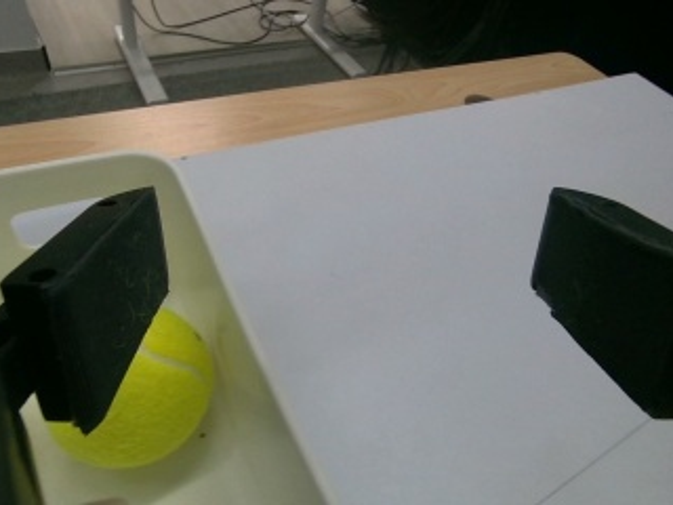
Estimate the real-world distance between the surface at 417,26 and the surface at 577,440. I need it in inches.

Around 76.6in, point to point.

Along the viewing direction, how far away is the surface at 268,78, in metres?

It's 1.777m away.

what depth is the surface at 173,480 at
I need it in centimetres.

That's 19.8cm.

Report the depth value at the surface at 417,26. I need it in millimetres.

I'd estimate 1886mm.

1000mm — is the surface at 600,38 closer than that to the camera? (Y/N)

N.

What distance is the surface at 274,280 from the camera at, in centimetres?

The camera is 28.2cm from the surface at 274,280.

